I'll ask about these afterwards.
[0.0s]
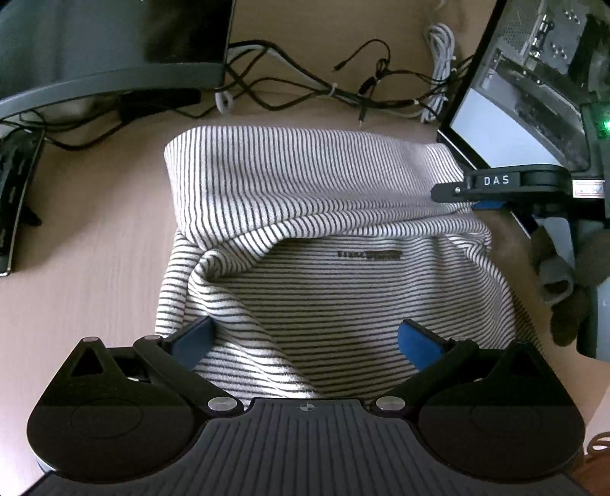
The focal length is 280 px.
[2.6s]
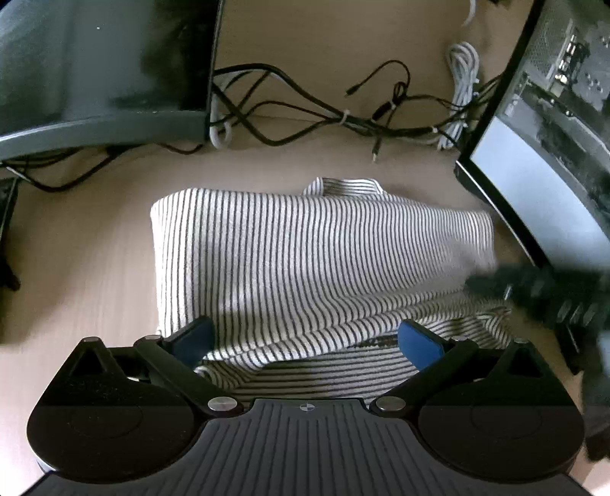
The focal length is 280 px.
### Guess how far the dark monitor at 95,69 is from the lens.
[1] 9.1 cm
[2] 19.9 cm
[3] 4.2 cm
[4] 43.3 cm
[1] 9.1 cm

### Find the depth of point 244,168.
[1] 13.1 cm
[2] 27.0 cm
[2] 27.0 cm

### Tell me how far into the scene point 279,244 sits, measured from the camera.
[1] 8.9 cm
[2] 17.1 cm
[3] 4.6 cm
[2] 17.1 cm

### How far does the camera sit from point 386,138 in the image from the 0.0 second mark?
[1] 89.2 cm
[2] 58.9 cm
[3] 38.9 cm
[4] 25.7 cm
[4] 25.7 cm

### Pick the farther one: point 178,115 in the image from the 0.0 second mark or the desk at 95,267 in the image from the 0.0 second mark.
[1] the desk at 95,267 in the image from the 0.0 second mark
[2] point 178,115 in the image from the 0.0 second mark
[2] point 178,115 in the image from the 0.0 second mark

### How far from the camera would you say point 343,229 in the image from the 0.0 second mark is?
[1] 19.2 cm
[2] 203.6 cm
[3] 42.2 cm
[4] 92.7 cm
[1] 19.2 cm

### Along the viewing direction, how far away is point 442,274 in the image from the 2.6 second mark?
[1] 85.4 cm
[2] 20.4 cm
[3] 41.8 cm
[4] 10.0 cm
[2] 20.4 cm

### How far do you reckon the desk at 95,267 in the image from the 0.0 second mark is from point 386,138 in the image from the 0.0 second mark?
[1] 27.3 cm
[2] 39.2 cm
[1] 27.3 cm

